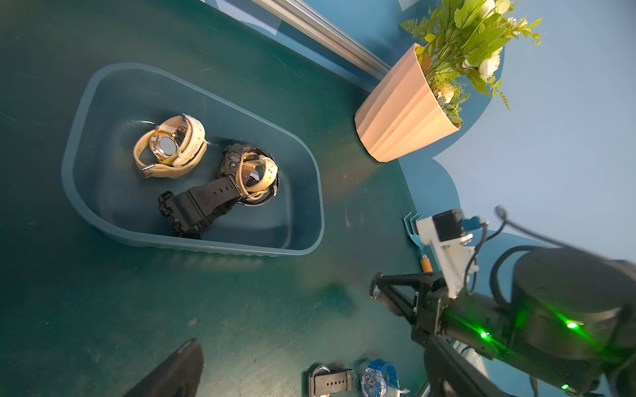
### What is the remaining forward travel for the fingers to reach the blue-grey storage box @ (133, 95)? Use cm.
18.0 cm.

### right of the claw: the blue-grey storage box @ (133, 95)? Write 1 for yes and 0 for no.
0

